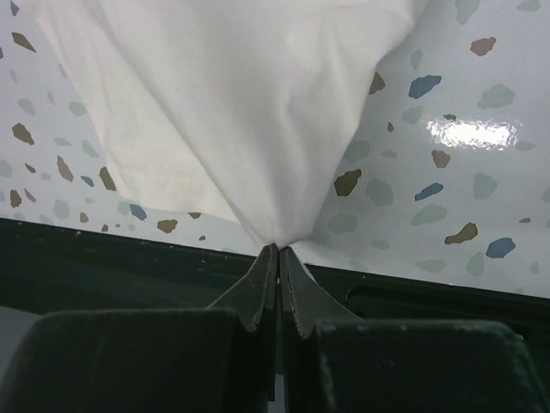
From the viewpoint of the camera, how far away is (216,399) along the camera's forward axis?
31mm

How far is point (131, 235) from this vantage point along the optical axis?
0.893 ft

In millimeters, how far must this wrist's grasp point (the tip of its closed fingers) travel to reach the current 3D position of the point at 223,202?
90

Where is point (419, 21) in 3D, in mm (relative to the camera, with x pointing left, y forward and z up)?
(-65, 156, 89)

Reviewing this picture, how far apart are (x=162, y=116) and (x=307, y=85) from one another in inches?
3.73

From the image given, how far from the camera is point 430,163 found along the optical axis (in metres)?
0.183

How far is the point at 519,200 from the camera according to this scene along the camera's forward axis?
179 millimetres

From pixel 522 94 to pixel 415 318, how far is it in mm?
173

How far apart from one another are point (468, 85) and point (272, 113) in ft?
0.323

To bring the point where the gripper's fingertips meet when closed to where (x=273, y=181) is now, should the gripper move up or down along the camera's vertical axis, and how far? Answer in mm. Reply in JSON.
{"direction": "up", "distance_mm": 34}

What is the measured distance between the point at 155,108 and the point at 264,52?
0.261ft

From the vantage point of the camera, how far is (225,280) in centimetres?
25.9

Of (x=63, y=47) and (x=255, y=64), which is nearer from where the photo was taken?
(x=255, y=64)

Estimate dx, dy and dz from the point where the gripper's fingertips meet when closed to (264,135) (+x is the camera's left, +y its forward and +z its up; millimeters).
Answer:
(8, 38, 60)

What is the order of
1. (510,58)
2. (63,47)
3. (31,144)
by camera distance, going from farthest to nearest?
(31,144)
(63,47)
(510,58)

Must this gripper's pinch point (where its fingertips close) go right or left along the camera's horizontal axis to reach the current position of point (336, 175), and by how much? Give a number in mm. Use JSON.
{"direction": "right", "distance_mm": 34}

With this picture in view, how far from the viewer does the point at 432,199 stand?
7.55 inches

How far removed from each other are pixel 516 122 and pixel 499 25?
0.046m

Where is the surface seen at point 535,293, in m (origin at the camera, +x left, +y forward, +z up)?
(-0.152, 0.199, -0.049)

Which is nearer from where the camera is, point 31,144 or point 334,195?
point 334,195

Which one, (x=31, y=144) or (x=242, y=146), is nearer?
(x=242, y=146)

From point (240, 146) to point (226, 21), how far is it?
0.215 ft

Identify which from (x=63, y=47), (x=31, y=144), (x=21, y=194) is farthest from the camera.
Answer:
(x=21, y=194)

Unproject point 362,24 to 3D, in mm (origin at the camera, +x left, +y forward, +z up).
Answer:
(-38, 159, 89)

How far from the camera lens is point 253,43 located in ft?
0.581

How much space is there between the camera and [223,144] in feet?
0.648

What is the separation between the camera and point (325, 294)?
90 mm
